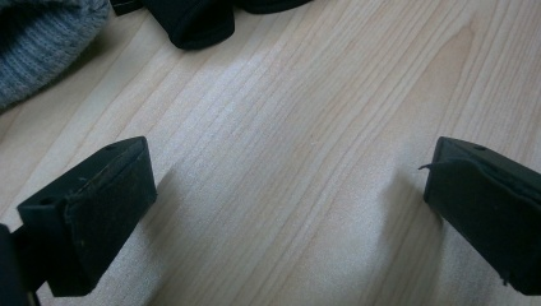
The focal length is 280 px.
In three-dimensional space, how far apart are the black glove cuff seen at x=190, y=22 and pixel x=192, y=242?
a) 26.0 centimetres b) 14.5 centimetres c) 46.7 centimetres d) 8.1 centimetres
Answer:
d
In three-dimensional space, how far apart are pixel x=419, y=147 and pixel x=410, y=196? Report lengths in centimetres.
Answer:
2.0 centimetres
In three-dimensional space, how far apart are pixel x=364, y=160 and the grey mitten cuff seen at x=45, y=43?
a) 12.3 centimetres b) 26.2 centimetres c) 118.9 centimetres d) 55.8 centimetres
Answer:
a
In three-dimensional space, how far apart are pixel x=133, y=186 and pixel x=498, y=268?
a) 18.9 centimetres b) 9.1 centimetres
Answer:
b
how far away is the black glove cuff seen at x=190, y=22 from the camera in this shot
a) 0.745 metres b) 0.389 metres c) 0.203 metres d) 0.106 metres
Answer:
d
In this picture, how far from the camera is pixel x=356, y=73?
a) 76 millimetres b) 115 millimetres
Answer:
b
